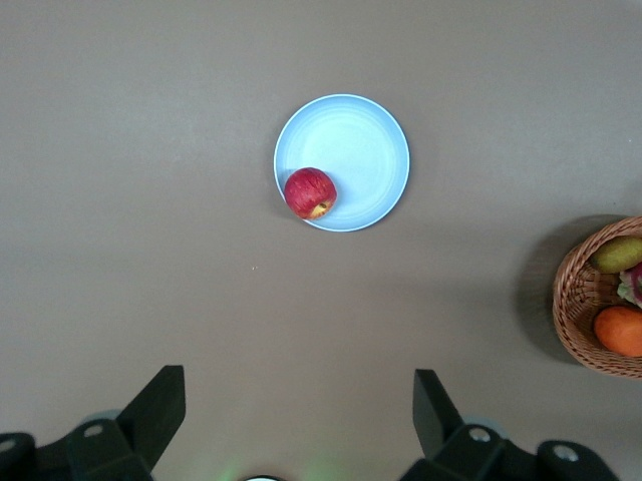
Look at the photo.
(1) Would the apple at x=310, y=194 go between two walls 40 millimetres apart?
Solution: No
(2) Tell me how far it is between the apple at x=310, y=194 and the plate at x=356, y=150. A rough figure will do. Say it as you would aloud.
Solution: One hundred eleven millimetres
